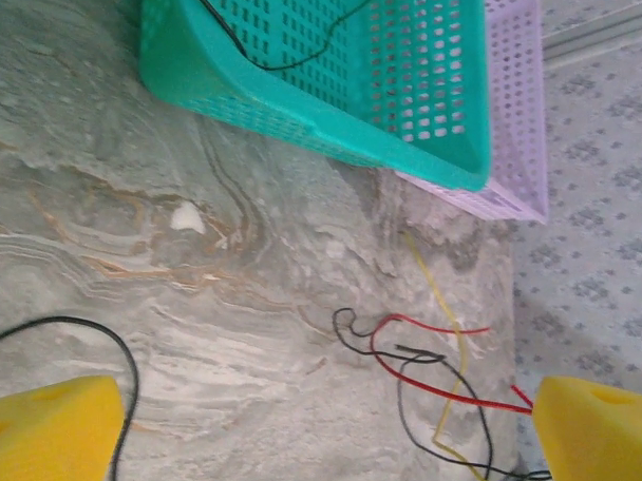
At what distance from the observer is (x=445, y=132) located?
0.33 m

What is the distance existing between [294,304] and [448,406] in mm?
275

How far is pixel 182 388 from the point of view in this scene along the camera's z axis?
0.748 ft

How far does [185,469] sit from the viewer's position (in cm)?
22.6

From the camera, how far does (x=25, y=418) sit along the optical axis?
7.0cm

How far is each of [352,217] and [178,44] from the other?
0.22m

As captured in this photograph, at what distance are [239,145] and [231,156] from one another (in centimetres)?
1.0

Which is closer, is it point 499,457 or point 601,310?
point 499,457

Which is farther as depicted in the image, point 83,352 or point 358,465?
point 358,465

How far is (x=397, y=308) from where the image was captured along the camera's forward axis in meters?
0.40

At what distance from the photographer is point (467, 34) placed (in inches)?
12.75

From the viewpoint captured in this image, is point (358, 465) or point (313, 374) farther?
point (358, 465)

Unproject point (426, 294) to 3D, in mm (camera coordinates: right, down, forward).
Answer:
(112, 58, 443)

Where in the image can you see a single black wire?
[279, 68]

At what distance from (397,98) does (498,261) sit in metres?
0.37

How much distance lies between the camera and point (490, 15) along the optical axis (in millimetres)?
606

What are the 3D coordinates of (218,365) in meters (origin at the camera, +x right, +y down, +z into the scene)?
(-0.062, 0.075, 0.246)

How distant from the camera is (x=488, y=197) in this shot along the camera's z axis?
44.9 centimetres
